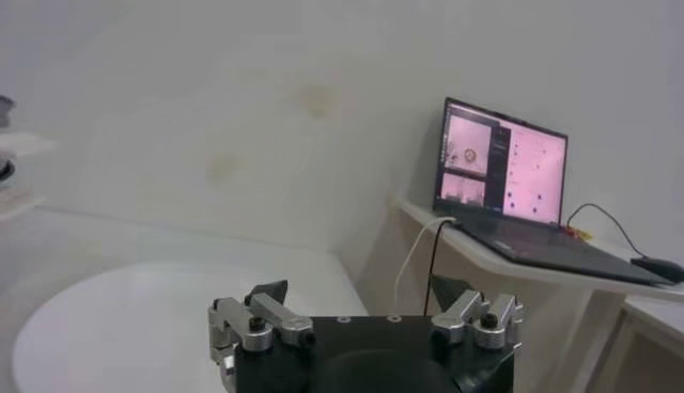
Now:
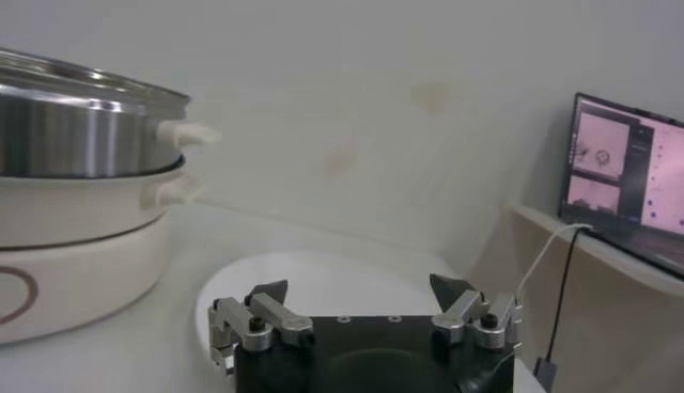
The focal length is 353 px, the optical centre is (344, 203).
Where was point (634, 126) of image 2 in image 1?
[494, 127]
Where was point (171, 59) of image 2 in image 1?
[19, 55]
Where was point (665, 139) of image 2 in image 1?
[519, 138]
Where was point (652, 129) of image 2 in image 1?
[509, 130]
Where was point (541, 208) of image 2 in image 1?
[419, 204]
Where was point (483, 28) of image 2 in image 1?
[359, 35]
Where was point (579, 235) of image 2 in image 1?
[443, 227]
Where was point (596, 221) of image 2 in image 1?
[465, 213]
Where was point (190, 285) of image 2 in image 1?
[31, 307]
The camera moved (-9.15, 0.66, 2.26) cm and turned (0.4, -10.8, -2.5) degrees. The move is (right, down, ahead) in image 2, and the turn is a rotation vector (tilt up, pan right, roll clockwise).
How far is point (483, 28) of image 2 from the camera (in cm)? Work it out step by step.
In image 1: (359, 35)
Lens distortion: small
Without the rotation = (359, 35) rotated by (-0.4, 10.8, 2.5) degrees = (434, 36)
Shift in x = 434 - 483 = -49 px
Pixels from centre = 434 - 344 = 90 px
Depth = (focal length * move right - pixels from centre * move ahead) / shift = (353 * (-9.15) - 90 * 2.26) / (-49) = (-3229.95 - 203.4) / (-49) = -3433.35 / (-49) = 70.1 cm
